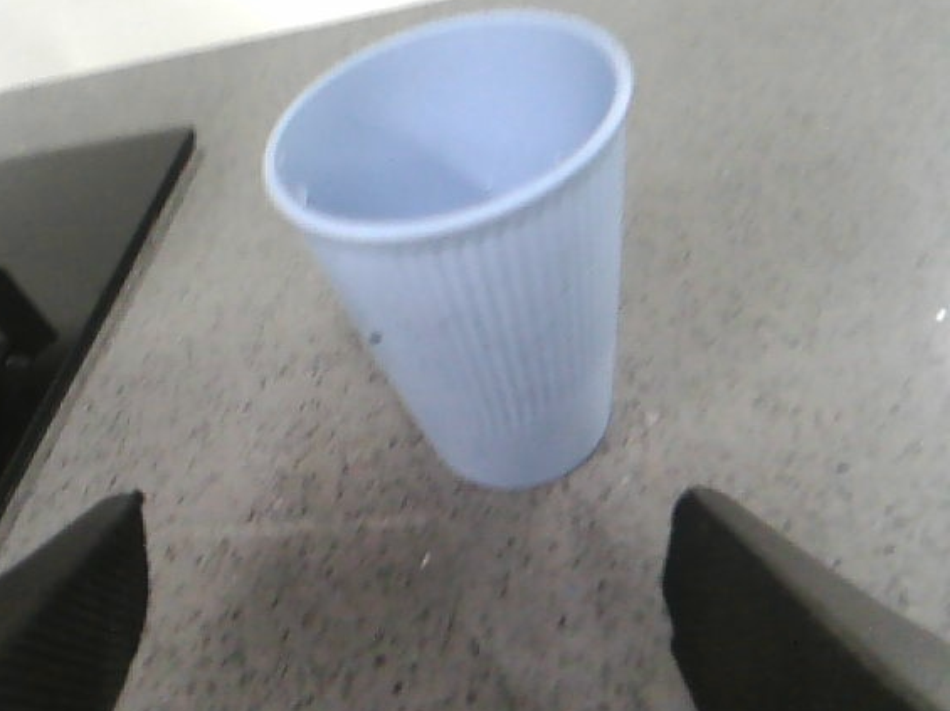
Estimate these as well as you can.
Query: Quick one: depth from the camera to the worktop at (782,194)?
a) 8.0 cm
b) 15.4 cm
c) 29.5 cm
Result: c
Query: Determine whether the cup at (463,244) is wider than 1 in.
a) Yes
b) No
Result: a
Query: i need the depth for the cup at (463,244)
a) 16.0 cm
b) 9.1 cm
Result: a
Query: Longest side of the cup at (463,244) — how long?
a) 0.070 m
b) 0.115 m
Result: b
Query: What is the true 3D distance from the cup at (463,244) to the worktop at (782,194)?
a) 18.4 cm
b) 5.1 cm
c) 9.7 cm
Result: a
